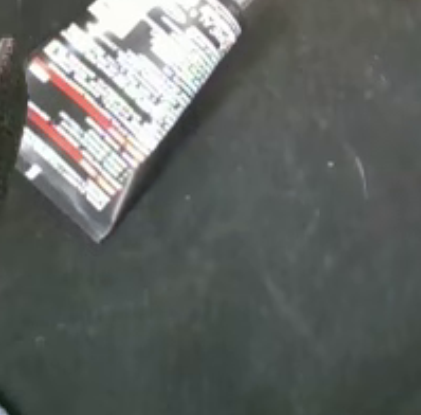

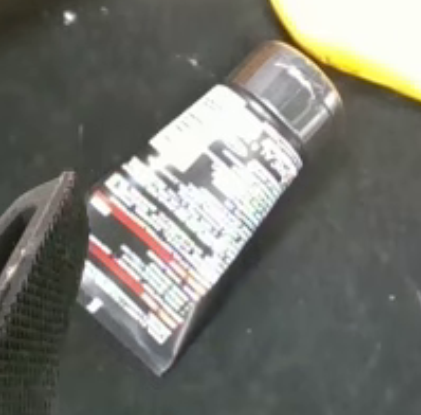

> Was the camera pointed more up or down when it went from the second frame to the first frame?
down
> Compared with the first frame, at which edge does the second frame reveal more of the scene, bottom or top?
top
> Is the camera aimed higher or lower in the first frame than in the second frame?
lower
